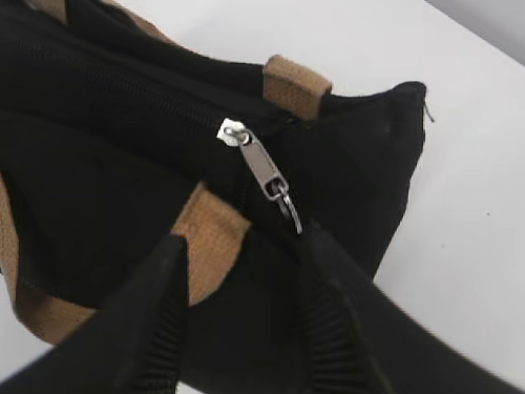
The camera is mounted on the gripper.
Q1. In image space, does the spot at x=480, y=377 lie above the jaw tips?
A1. No.

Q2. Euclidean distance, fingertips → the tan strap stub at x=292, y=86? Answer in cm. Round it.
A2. 8 cm.

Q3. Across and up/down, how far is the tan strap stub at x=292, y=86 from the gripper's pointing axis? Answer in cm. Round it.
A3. Right by 2 cm / up by 3 cm.

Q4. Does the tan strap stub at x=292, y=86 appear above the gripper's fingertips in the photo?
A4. Yes.

